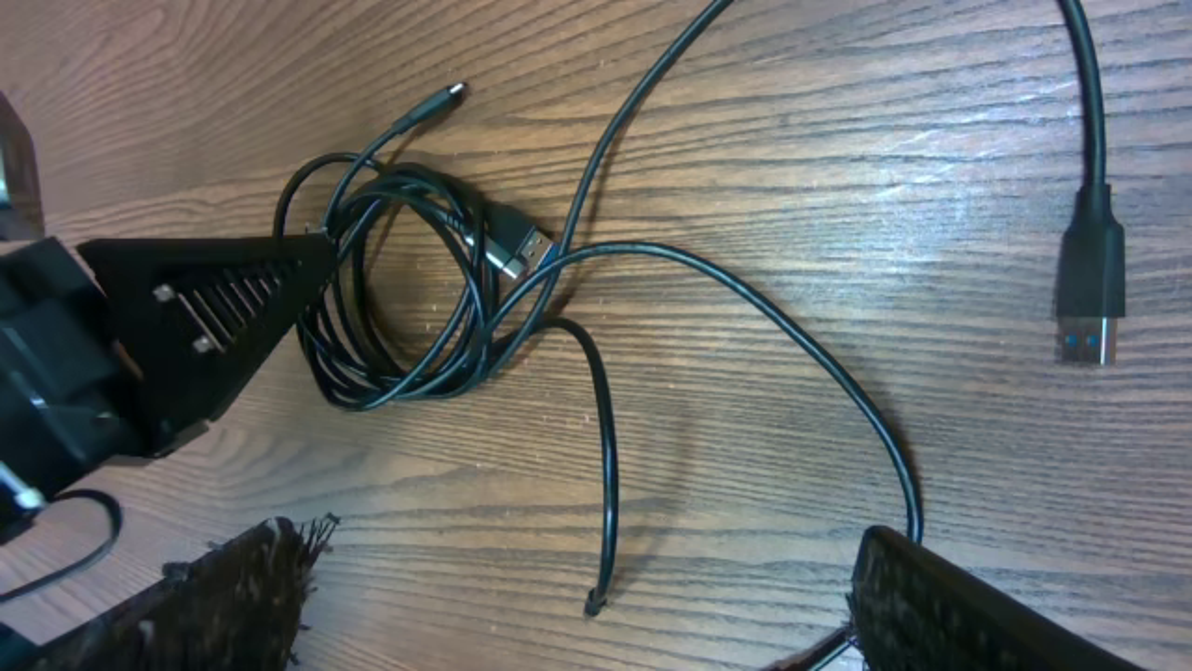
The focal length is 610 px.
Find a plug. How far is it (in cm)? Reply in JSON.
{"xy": [1090, 282], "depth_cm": 16.9}
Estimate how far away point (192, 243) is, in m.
0.21
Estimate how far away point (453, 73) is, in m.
0.28
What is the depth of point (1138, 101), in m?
0.16
